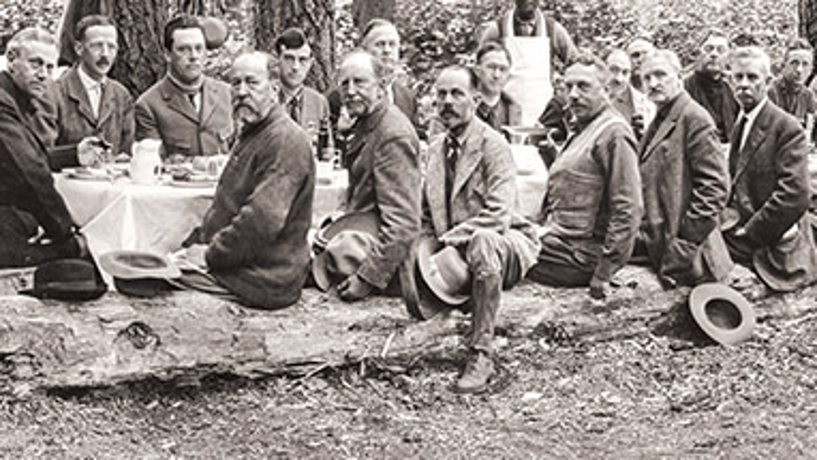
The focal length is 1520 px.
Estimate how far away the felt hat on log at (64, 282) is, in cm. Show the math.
Edges: (30, 285), (109, 285)
Real size ≈ 33.8 cm
Size in pixels = 109 - 30 = 79 px
Depth = focal length · real size / size in pixels = 1520 · 33.8 / 79 = 650.3 cm
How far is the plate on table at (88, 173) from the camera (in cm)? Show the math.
Edges: (64, 174), (112, 175)
Real size ≈ 24.2 cm
Size in pixels = √((112 - 64)² + (175 - 174)²) = 48 px
Depth = focal length · real size / size in pixels = 1520 · 24.2 / 48 = 766.3 cm
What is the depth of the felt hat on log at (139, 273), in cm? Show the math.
Edges: (100, 266), (181, 270)
Real size ≈ 36.1 cm
Size in pixels = √((181 - 100)² + (270 - 266)²) = 81 px
Depth = focal length · real size / size in pixels = 1520 · 36.1 / 81 = 677.4 cm
